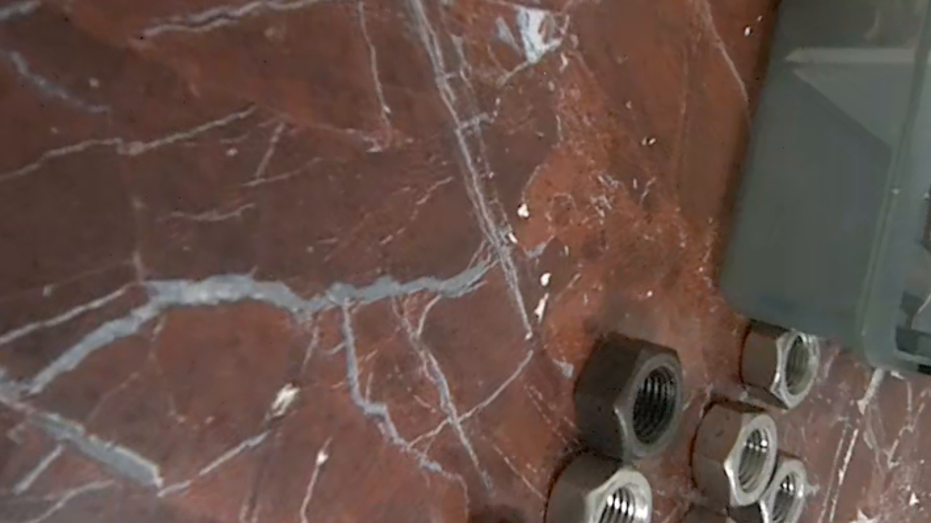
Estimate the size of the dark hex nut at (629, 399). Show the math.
Actual size: about 2.4 cm
Edges: (613, 457), (646, 343)
Size in the image = sqrt((646 - 613)^2 + (457 - 343)^2) = 119 px
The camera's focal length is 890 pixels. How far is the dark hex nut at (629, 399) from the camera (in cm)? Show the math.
Distance from the camera = focal length * actual size / size in the image = 890 * 2.4 / 119 = 17.9 cm
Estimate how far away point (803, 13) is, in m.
0.228
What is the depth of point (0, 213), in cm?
10.9
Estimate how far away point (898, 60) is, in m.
0.205
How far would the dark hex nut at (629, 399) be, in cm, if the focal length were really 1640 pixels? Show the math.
Distance from the camera = focal length * actual size / size in the image = 1640 * 2.4 / 119 = 33.1 cm
